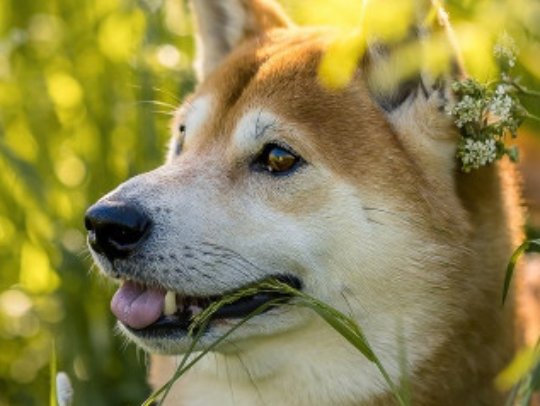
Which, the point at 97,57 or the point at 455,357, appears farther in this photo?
the point at 97,57

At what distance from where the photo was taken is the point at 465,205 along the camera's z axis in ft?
8.58

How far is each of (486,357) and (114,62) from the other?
1.73m

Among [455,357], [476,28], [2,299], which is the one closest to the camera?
[476,28]

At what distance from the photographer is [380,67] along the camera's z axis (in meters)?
2.65

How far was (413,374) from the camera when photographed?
8.22ft

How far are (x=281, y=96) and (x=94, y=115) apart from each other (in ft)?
3.56

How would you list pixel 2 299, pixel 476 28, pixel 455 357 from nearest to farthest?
1. pixel 476 28
2. pixel 455 357
3. pixel 2 299

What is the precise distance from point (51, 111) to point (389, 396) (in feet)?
5.57

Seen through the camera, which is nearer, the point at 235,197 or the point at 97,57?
the point at 235,197

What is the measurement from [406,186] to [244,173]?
36cm

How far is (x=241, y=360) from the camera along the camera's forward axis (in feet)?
8.38

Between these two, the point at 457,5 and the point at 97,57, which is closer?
the point at 457,5

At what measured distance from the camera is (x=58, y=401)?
2.07 metres

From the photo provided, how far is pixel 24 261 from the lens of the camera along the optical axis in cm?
355

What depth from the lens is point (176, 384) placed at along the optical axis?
273 centimetres

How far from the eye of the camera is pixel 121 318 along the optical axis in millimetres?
2498

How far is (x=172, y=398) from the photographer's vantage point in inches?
108

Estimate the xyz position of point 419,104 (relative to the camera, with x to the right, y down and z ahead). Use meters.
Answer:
(0.33, -0.22, 2.60)

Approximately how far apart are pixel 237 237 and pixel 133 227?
229 millimetres

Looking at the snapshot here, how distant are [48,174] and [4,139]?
0.19 m

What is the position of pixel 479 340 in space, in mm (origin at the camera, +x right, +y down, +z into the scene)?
(457, 300, 2568)

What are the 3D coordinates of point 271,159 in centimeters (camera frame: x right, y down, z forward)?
(0, -10, 261)
